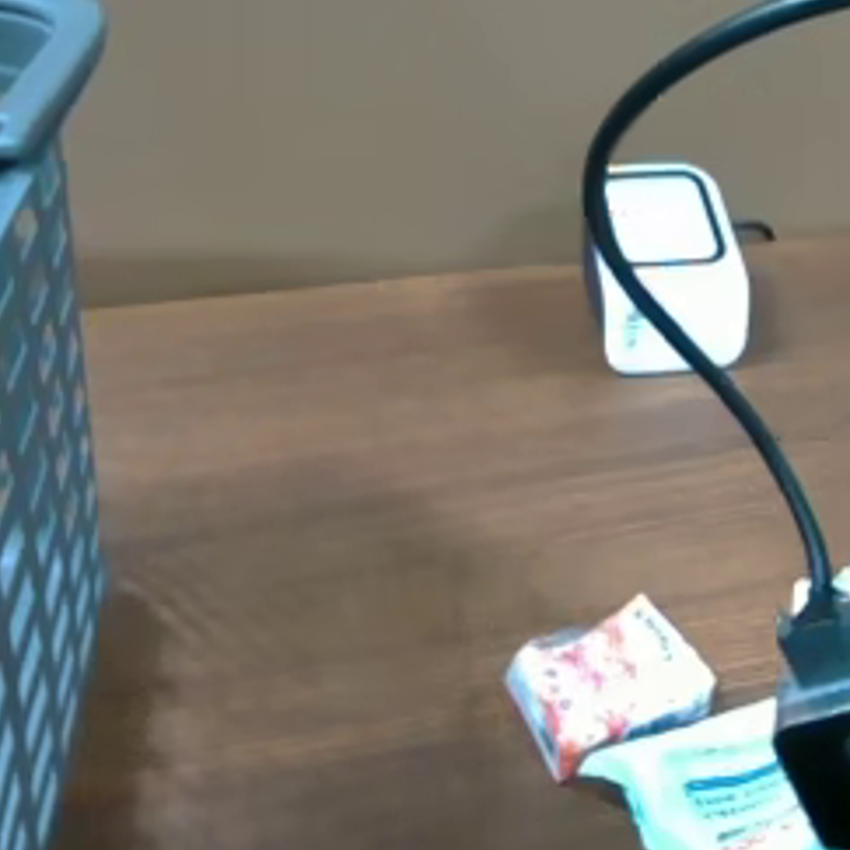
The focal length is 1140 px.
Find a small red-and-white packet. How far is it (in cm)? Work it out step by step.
Location: (610, 683)
Opposite edges: (527, 721), (688, 645)
Apparent size = sqrt((688 - 527)^2 + (721 - 645)^2) = 178 px
Real size ≈ 7.4 cm
Depth = focal length * real size / apparent size = 1140 * 7.4 / 178 = 47.4 cm
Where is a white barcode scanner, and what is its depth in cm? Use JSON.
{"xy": [666, 201], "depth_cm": 71.7}
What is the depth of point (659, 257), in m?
0.68
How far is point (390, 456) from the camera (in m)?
0.62
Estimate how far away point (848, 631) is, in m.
0.30
